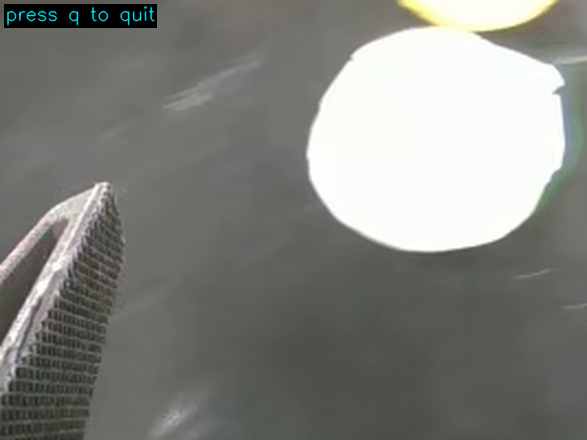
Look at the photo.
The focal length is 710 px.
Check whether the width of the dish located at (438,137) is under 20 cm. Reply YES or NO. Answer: YES
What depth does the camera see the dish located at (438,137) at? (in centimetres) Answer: 34.0 cm
